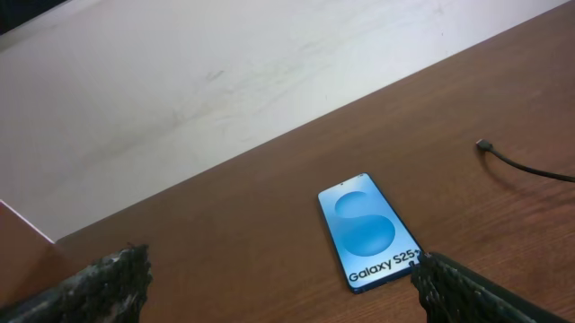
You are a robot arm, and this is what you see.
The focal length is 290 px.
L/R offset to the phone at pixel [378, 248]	9.1 cm to the right.
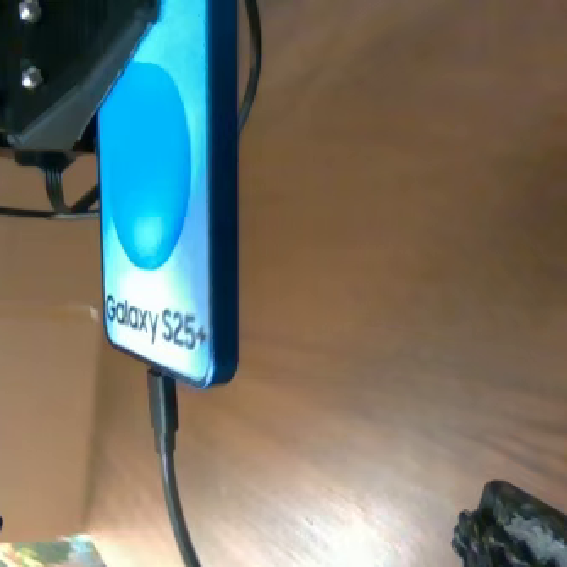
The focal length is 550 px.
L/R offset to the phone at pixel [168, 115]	1.7 cm to the left.
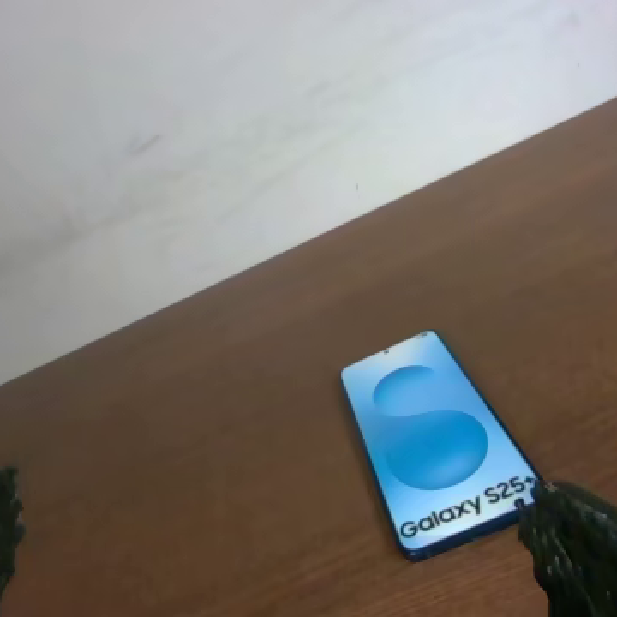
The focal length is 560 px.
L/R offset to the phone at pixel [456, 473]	9.1 cm to the right.
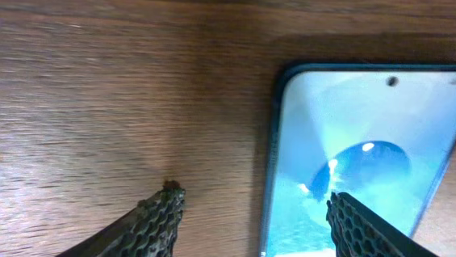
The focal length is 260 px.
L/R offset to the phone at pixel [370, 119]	3.8 cm to the right.
